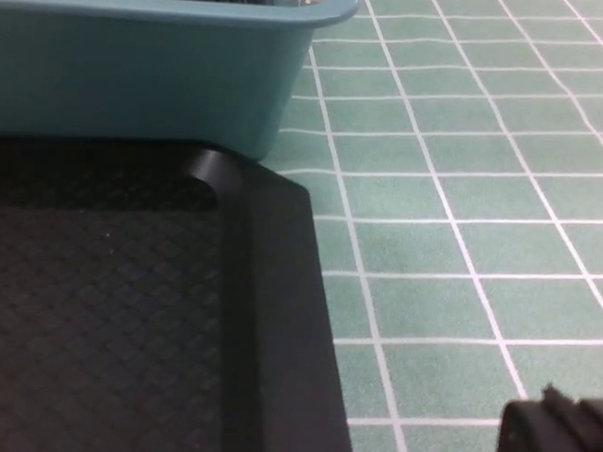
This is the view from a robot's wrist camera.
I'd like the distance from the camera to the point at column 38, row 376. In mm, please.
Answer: roughly 289 millimetres
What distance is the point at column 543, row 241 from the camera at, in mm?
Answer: roughly 382 millimetres
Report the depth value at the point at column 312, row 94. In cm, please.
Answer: roughly 48.5 centimetres
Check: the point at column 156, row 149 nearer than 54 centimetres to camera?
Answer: yep
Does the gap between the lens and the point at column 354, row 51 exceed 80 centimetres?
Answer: nope
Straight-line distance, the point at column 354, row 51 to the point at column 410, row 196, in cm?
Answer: roughly 16.4 centimetres
